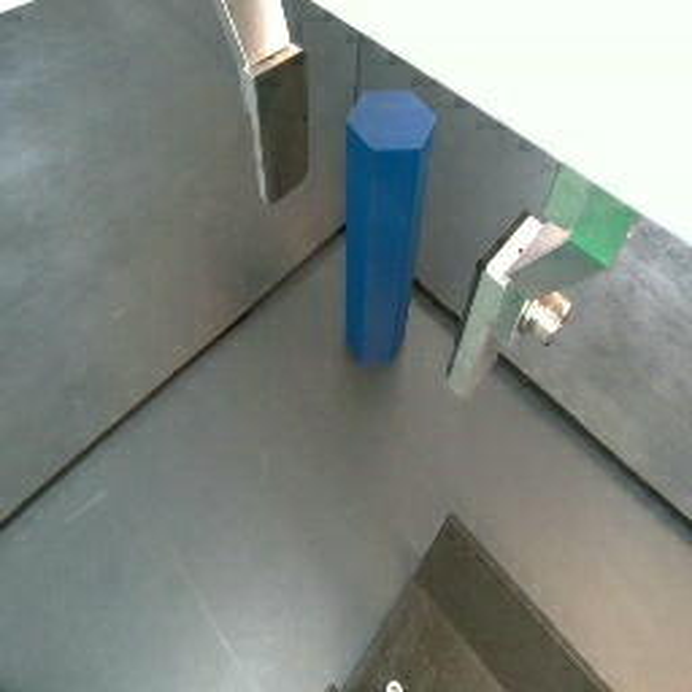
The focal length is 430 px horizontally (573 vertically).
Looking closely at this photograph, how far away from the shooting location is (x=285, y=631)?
25.6 centimetres

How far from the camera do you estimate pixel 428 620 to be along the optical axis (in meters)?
0.251

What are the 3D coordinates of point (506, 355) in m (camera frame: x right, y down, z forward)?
(0.133, 0.004, 0.331)

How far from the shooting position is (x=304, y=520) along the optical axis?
286 millimetres

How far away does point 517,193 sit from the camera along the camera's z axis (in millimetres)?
330

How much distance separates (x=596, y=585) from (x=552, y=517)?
0.123 feet

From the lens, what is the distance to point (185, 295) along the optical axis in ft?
1.090

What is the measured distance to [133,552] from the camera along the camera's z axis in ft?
0.907

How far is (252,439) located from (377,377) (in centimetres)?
10.3

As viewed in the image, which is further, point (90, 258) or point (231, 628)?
point (90, 258)

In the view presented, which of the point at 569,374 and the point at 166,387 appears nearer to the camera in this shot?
the point at 569,374

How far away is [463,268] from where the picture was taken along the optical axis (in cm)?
35.0

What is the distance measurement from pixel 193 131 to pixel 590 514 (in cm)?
36.0

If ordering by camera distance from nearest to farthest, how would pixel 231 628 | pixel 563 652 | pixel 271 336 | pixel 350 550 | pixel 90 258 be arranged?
1. pixel 563 652
2. pixel 231 628
3. pixel 350 550
4. pixel 90 258
5. pixel 271 336

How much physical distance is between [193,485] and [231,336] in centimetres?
10.0

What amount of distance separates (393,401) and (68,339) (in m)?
0.236

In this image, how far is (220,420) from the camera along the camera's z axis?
12.63 inches

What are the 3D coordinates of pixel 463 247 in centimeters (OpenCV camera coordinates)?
(10.4, -6.3, 35.0)

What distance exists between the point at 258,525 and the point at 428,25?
256mm

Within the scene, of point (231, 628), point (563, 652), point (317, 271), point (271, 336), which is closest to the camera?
point (563, 652)

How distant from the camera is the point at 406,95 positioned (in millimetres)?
246

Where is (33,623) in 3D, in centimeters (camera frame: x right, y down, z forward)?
(-18.7, 12.6, 25.8)

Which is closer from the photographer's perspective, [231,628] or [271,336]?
[231,628]
